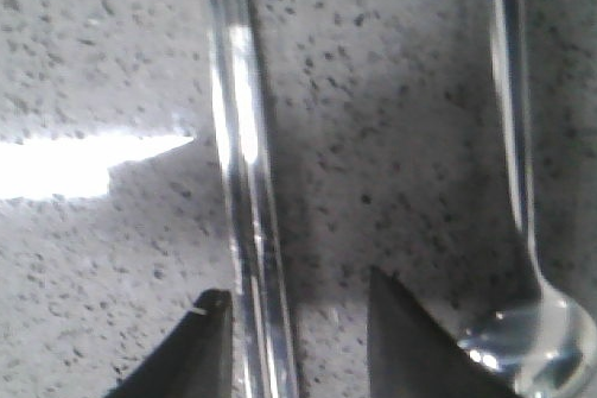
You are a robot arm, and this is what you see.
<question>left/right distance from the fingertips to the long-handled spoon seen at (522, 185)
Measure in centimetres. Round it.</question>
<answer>right by 5 cm</answer>
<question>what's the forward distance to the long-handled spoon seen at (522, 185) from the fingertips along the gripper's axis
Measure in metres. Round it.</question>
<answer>roughly 0.03 m</answer>
